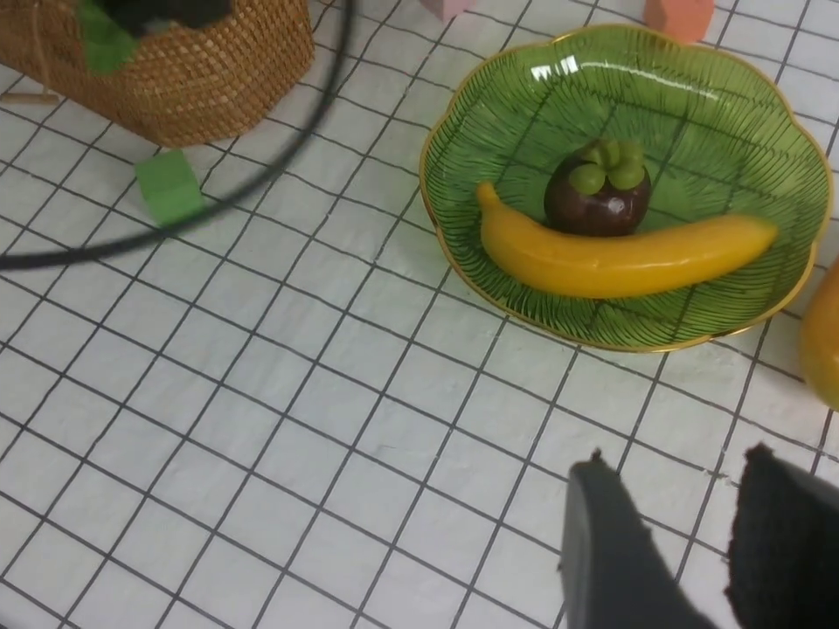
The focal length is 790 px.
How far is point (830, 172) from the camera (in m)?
0.486
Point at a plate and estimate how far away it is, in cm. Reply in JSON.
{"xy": [613, 81], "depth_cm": 56.5}
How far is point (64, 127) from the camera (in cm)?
60.7
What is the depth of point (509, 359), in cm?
49.2
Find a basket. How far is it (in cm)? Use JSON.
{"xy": [204, 79], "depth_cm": 53.1}
